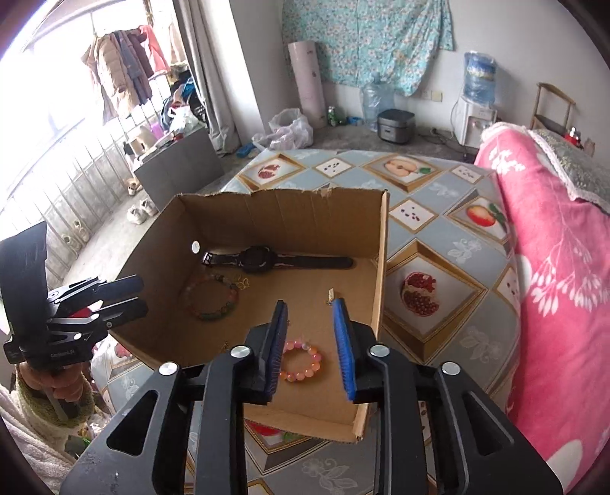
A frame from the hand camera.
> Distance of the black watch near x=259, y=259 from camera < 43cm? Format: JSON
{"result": true}
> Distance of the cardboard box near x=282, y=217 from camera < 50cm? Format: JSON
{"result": true}
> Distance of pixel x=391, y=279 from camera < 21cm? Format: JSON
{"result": false}
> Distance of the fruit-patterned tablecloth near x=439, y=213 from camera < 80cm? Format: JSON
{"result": true}
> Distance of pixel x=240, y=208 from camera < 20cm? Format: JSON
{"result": false}
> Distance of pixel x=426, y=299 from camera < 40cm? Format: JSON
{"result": true}
